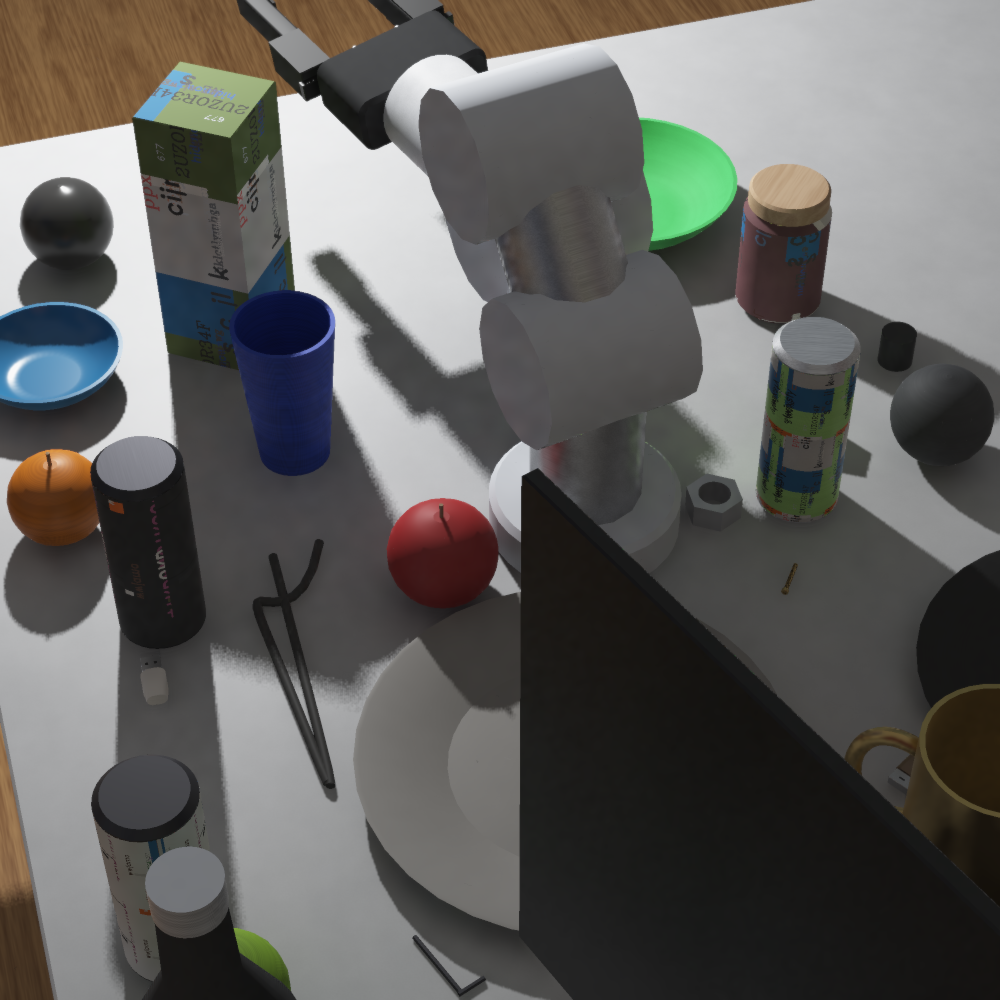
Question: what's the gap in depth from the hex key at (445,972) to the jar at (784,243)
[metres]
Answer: 0.322

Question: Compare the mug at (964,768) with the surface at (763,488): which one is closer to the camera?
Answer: mug at (964,768)

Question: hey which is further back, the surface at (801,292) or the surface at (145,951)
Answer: surface at (801,292)

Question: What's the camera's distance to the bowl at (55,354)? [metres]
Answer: 1.466

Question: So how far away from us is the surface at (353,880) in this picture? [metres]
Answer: 1.158

